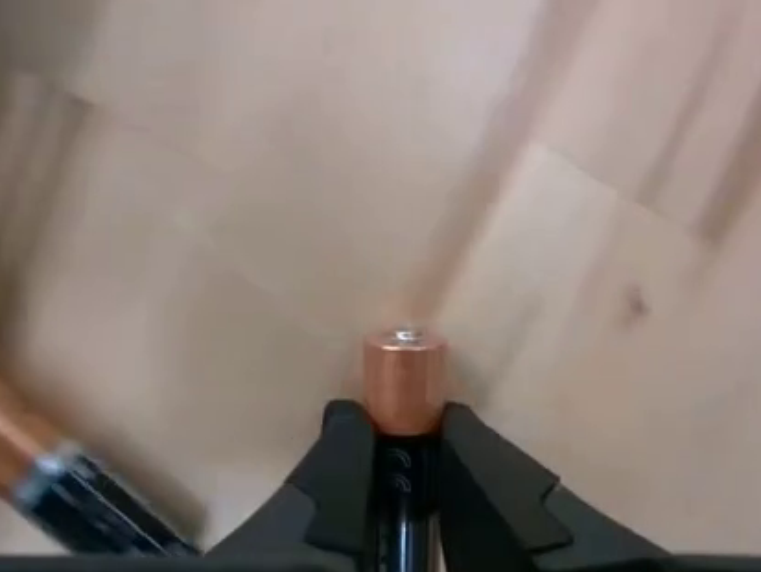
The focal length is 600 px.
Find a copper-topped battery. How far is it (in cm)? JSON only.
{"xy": [402, 392], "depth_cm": 9.3}
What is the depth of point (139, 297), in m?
0.092
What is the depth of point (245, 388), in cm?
9.7
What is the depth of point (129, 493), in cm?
9.5
